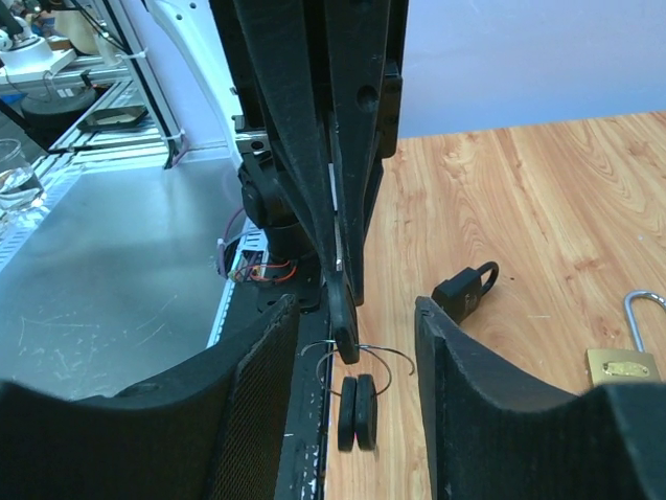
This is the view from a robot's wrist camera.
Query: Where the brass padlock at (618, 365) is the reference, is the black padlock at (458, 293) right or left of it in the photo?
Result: left
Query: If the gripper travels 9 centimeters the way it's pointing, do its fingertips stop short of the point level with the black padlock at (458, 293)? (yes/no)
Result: yes
